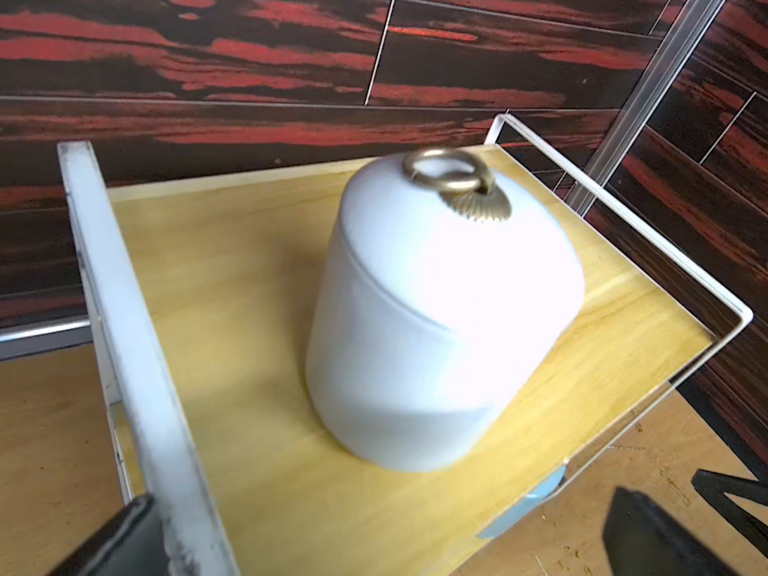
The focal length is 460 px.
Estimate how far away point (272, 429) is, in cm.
15.9
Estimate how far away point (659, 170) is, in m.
0.749
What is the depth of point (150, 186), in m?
0.226
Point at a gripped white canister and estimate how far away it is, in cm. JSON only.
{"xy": [452, 275], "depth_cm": 11.2}
